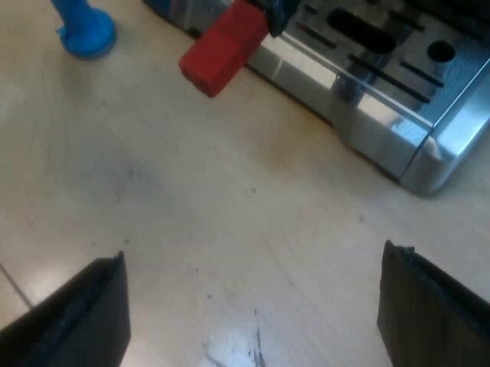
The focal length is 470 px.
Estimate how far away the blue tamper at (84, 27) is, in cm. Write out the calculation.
Actual span ≈ 5.0 cm
Edge pixels: (58, 32), (113, 22)
Apparent span = √((113 − 58)² + (32 − 22)²) = 56 px
Distance from the camera = focal length × actual span ÷ apparent span = 470 × 5.0 ÷ 56 = 42.0 cm
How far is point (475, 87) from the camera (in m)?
0.318
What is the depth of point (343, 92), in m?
0.338
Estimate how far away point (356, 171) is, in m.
0.370
